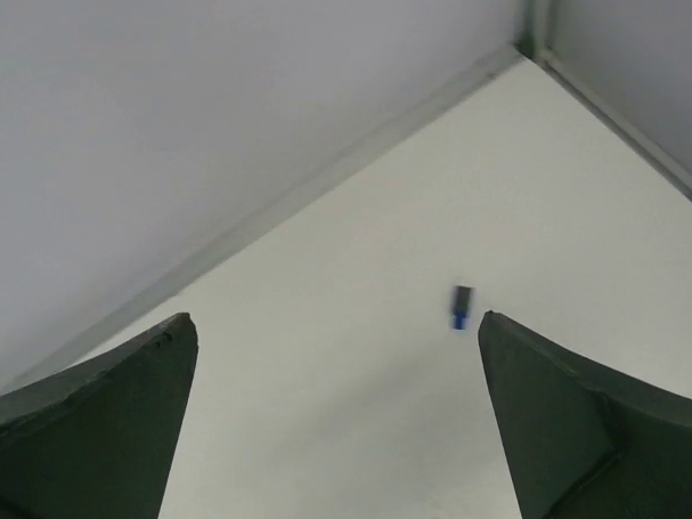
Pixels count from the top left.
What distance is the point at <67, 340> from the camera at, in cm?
49.4 centimetres
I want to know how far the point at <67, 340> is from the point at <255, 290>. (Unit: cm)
21.0 centimetres
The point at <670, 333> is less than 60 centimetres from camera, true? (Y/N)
Y
